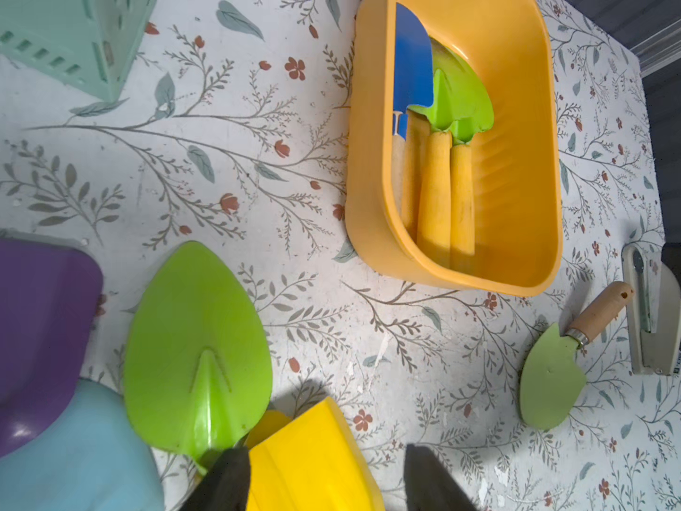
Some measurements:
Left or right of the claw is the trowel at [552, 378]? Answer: right
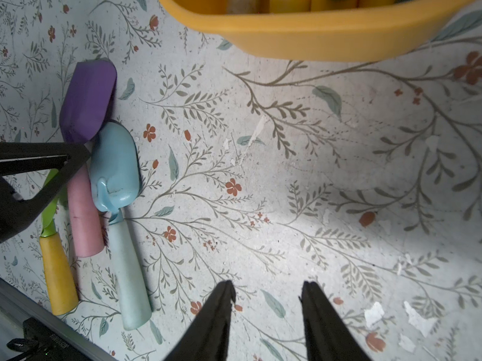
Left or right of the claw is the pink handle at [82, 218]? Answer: left
